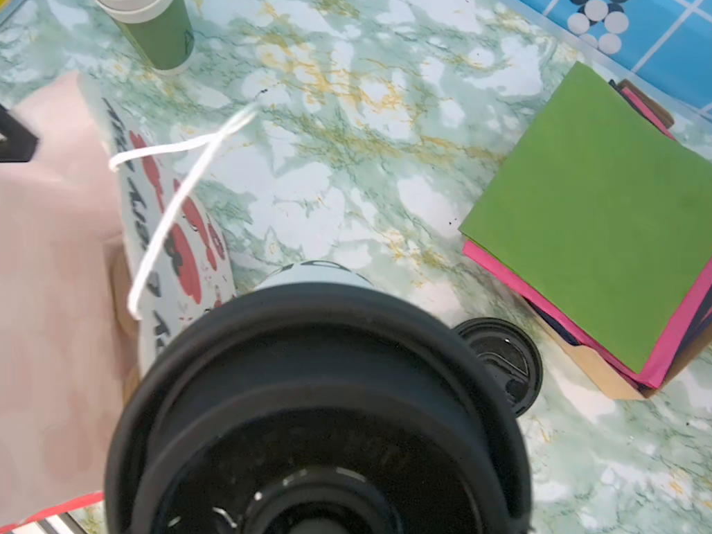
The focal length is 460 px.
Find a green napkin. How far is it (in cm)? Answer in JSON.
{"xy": [607, 214], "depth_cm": 42.6}
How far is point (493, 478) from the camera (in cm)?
8.1
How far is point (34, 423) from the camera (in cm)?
27.6
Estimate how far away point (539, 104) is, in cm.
51.7
